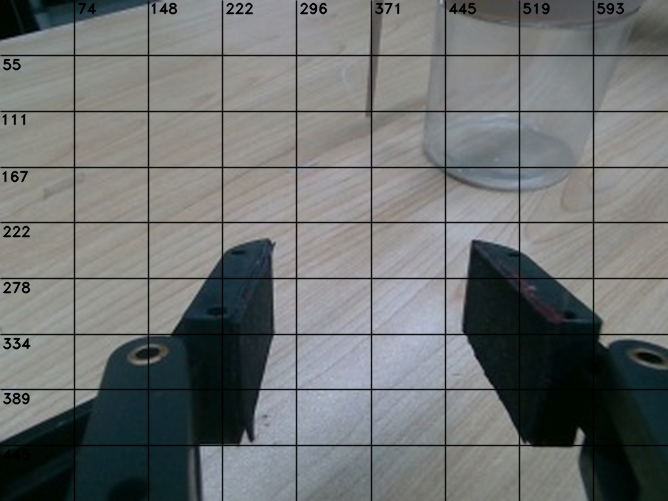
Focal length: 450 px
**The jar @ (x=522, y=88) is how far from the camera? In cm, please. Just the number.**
18.3

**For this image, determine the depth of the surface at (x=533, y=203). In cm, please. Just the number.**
21.0

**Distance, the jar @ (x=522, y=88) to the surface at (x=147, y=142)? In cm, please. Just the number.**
20.2

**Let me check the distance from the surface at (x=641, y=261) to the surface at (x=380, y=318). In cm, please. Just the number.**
10.9

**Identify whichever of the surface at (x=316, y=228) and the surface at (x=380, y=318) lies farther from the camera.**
surface at (x=316, y=228)

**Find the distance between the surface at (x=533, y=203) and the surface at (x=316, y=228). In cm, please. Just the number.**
10.1

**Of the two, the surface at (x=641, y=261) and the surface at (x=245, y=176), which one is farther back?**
surface at (x=245, y=176)

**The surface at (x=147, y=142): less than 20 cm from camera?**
no

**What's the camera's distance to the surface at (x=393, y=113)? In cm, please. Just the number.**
27.6

